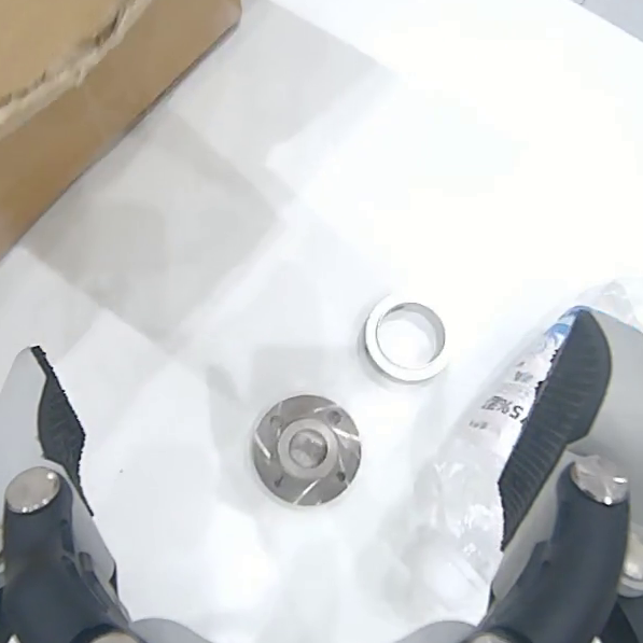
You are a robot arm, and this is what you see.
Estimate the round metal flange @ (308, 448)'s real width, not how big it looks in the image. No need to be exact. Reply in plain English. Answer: Best guess: 6 cm.
